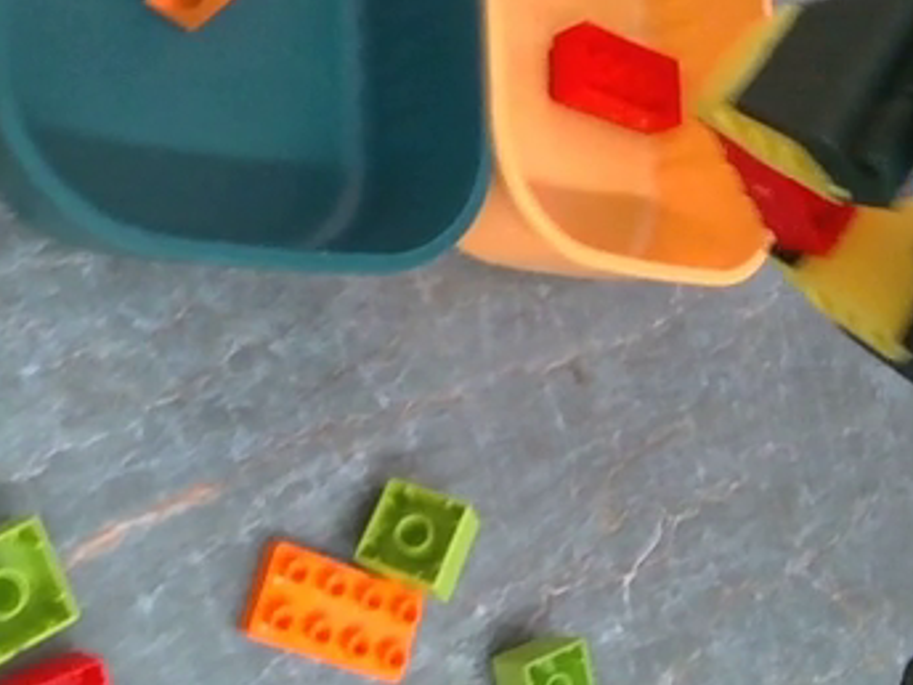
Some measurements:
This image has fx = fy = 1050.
Q: Which direction, as seen by the camera, would carry the large orange lego at (314,609) away from the lime green lego at (3,598) rather than toward it: left or right?
A: right
Q: If a bug swapped left and right in a detector, which object would it wrongly call the right one, the large orange lego at (314,609) or the lime green lego at (3,598)?
A: the lime green lego
